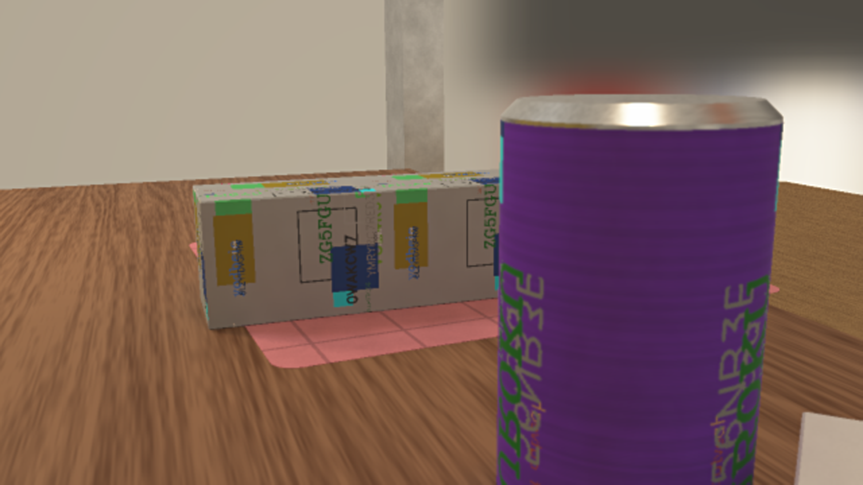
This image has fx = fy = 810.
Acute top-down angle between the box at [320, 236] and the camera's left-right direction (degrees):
20
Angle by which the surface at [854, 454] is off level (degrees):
0
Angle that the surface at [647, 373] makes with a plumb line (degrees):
0
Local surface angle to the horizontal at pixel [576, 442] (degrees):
90
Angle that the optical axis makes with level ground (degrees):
12
